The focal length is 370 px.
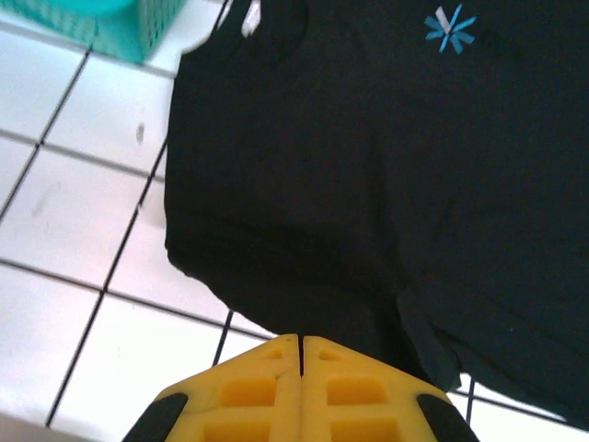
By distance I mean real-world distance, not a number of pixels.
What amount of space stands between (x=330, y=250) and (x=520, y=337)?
17.0 centimetres

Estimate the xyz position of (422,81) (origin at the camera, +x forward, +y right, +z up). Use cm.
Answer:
(35.7, 12.8, 14.0)

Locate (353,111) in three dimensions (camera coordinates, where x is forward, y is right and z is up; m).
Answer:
(0.341, 0.057, 0.104)

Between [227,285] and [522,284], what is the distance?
247mm

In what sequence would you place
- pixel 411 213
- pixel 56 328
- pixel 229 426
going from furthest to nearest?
pixel 411 213 > pixel 56 328 > pixel 229 426

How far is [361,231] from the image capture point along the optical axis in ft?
1.012

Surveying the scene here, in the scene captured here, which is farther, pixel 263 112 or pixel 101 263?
pixel 263 112

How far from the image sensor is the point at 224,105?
0.326 meters

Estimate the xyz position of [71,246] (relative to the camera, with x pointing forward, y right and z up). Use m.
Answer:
(0.286, -0.176, -0.018)

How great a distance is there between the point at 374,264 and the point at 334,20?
0.820ft

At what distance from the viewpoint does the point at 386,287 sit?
0.970 ft

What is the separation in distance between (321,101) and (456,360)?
250 millimetres

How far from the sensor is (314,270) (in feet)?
0.972

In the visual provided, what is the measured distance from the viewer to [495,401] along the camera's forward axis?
28.2 cm

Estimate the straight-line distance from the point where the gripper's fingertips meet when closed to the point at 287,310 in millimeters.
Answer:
194

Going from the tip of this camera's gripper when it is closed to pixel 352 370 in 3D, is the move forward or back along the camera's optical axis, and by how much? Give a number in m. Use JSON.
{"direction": "back", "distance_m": 0.021}

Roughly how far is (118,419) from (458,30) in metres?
0.468

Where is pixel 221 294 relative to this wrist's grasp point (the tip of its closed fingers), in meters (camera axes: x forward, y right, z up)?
(0.192, -0.057, -0.021)

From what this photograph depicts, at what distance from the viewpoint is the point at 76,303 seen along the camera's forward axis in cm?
27.5

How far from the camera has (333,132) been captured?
33.3cm

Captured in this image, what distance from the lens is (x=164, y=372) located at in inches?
10.55

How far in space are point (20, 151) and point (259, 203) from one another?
20.6cm

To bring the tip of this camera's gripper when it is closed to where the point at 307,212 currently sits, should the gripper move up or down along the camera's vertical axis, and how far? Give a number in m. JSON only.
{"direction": "up", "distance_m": 0.044}

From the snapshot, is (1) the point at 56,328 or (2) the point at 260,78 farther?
(2) the point at 260,78

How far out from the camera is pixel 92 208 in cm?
29.6

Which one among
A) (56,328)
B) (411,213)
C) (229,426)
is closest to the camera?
(229,426)

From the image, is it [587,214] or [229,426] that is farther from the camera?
[587,214]
